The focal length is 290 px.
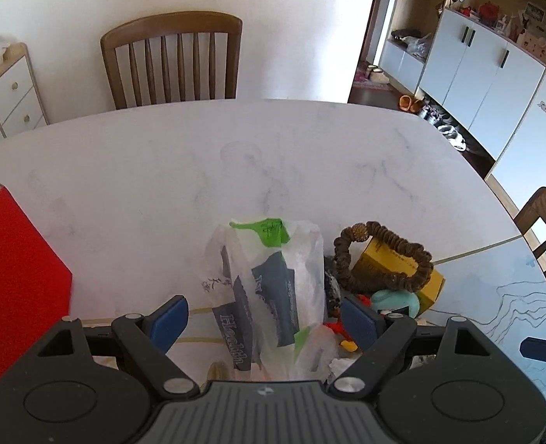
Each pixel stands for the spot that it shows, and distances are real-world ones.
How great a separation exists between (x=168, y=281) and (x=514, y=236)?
0.416m

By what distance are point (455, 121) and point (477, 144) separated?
0.273 m

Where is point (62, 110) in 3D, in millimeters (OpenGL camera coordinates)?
(-808, 439, -849)

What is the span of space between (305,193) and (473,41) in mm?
2178

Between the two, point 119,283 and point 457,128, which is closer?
point 119,283

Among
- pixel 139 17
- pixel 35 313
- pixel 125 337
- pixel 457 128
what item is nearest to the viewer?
pixel 125 337

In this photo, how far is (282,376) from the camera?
129 millimetres

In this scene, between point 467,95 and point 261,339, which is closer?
point 261,339

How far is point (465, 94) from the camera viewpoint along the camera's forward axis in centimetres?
164.5

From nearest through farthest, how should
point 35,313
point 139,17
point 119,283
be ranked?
point 35,313, point 119,283, point 139,17

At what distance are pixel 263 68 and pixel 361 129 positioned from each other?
79.7cm

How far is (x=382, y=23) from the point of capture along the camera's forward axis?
220.5cm

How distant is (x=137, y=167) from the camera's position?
0.284m

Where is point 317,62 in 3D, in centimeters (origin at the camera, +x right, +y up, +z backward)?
(18.2, 63.9, -103.8)

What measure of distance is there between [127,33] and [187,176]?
744 mm

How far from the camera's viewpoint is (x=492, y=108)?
1.441 m

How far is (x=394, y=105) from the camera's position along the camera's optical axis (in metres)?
2.181

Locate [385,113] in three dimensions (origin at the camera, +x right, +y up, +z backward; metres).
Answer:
(0.182, 0.175, -0.422)

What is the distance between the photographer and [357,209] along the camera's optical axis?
28.1 centimetres

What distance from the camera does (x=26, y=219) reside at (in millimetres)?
135

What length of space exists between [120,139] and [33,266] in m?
0.219

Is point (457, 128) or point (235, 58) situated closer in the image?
point (235, 58)

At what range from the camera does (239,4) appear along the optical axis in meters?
0.781
